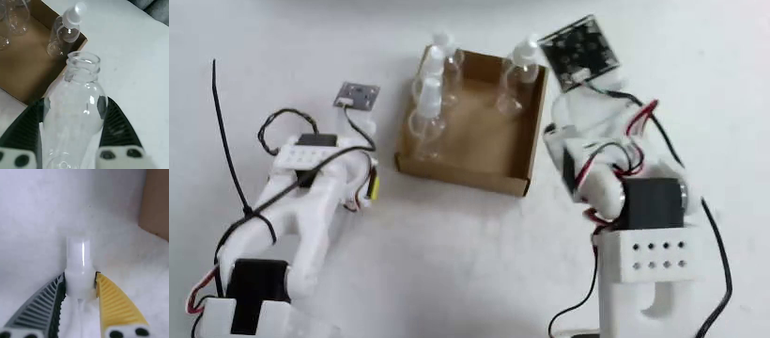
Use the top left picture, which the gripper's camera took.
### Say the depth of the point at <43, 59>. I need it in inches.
12.3 in.

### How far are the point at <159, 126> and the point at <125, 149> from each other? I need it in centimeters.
31.3 cm.

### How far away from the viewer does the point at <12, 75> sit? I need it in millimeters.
286 mm.

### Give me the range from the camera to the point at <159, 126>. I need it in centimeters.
35.3 cm.

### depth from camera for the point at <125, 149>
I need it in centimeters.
8.0 cm.

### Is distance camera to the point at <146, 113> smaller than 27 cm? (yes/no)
No.

